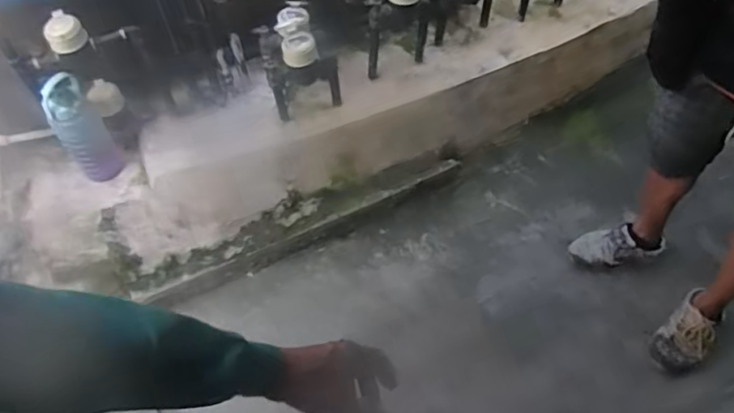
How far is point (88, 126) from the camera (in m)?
1.446
